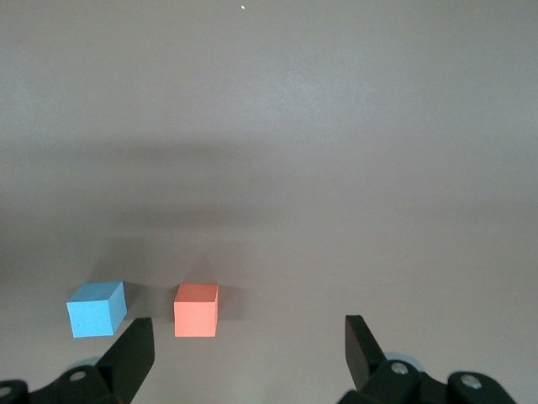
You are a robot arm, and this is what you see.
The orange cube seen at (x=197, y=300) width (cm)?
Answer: About 6.4 centimetres, judging by the image.
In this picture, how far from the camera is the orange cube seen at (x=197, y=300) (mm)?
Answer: The depth is 495 millimetres.
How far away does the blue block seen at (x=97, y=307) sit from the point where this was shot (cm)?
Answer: Roughly 47.3 centimetres from the viewpoint.
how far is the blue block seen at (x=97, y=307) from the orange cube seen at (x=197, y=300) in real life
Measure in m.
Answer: Best guess: 0.143 metres.
